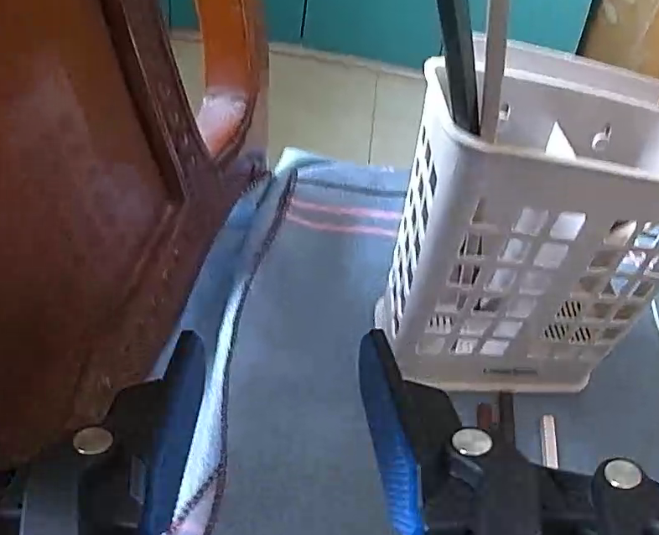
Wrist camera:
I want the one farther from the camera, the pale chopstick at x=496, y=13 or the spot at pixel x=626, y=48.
The spot at pixel x=626, y=48.
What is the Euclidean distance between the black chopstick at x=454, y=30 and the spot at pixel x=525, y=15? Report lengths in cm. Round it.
roughly 151 cm
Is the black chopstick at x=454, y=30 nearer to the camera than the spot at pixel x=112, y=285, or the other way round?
The black chopstick at x=454, y=30 is closer to the camera.
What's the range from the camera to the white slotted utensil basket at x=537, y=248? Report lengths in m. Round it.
The camera is 0.21 m from the white slotted utensil basket at x=537, y=248.
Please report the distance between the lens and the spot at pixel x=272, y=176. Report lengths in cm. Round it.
Roughly 37 cm.
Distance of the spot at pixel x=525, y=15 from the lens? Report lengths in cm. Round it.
Approximately 136 cm.
